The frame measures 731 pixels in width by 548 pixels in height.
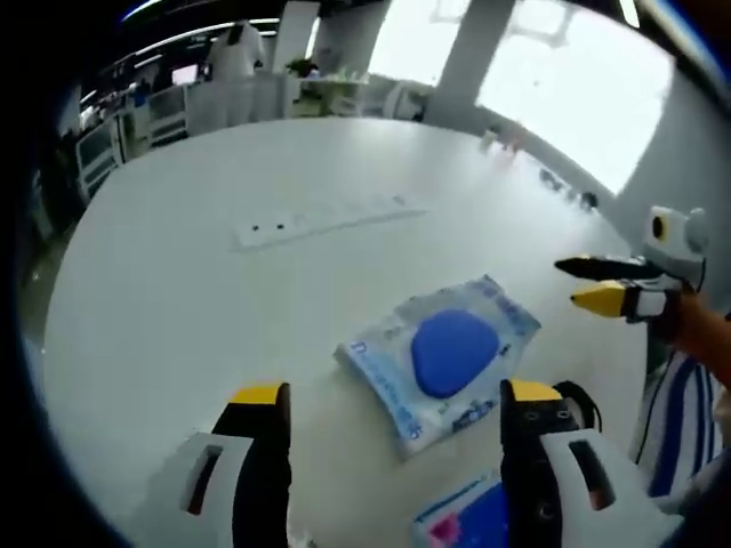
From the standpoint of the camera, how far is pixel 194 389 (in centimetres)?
14.3

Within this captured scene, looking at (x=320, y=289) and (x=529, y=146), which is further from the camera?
(x=529, y=146)

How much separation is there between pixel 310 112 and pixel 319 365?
4.456m

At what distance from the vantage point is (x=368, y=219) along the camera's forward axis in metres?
0.340

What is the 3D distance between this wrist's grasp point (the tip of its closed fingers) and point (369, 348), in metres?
0.071

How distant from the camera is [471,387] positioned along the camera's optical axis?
0.207 metres

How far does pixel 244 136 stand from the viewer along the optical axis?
1.558 ft

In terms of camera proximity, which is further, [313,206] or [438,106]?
[438,106]

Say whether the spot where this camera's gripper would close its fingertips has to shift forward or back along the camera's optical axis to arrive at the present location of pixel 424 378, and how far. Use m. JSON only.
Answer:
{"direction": "forward", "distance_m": 0.071}

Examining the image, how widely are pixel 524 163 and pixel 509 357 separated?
1235 millimetres

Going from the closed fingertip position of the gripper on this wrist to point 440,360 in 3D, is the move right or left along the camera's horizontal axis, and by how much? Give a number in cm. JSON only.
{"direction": "right", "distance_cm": 5.0}

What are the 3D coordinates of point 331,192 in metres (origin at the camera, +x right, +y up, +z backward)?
(-0.091, 0.144, -0.366)

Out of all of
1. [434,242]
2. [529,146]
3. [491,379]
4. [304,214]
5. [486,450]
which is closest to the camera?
[486,450]

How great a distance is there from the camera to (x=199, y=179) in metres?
0.320

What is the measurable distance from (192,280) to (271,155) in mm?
338

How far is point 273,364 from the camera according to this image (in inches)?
7.18

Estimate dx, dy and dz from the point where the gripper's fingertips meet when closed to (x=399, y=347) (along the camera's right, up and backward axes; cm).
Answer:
(1.2, -0.8, -8.5)

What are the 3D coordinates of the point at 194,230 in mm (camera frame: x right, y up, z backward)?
(-264, 71, -248)

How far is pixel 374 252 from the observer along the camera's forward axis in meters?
0.299

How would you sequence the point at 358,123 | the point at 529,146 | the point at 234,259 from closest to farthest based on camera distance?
the point at 234,259, the point at 358,123, the point at 529,146

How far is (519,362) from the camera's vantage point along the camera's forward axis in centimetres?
24.3

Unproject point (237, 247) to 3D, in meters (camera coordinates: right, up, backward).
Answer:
(-0.183, 0.042, -0.250)

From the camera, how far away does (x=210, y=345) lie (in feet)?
0.567

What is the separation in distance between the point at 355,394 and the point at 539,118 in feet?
8.366

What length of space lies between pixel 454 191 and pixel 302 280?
384mm

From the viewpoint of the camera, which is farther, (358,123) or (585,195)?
(585,195)

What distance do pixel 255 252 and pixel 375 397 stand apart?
206 millimetres
